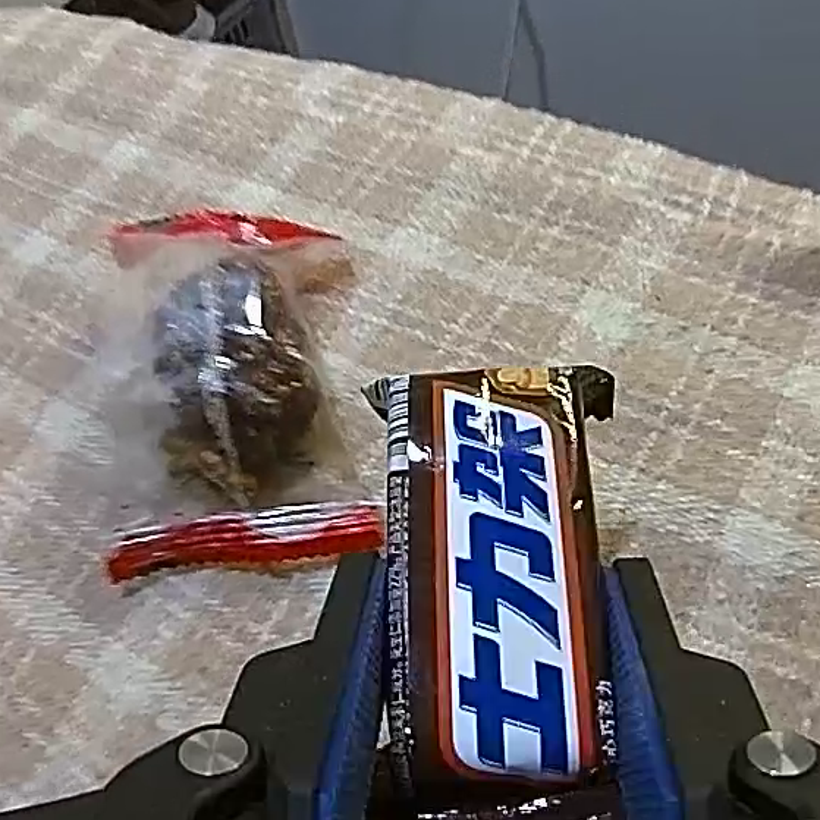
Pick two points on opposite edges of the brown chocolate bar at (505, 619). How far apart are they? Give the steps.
Actual size ~ 2.6 cm
Edge pixels: (390, 621), (601, 619)
Size in pixels = sqrt((601 - 390)**2 + (621 - 619)**2) = 211 px
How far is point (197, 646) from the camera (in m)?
0.161
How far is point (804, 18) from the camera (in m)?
0.573
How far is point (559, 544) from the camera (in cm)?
11.6
